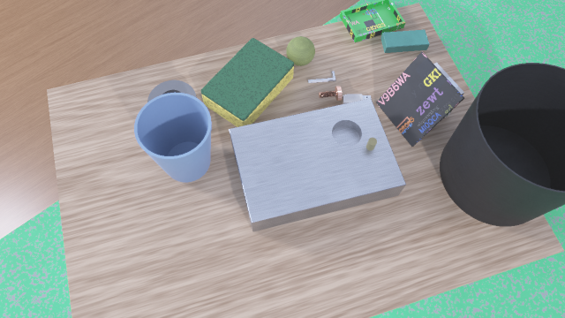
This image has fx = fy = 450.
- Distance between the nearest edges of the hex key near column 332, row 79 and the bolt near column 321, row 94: 0.016 m
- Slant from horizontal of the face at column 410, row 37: 0°
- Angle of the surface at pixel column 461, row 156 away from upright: 3°
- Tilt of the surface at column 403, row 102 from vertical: 33°
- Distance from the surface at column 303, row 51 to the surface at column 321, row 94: 0.063 m
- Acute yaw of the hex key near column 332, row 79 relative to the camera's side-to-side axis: 6°
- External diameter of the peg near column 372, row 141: 0.010 m
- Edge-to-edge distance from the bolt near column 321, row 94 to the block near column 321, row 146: 0.023 m
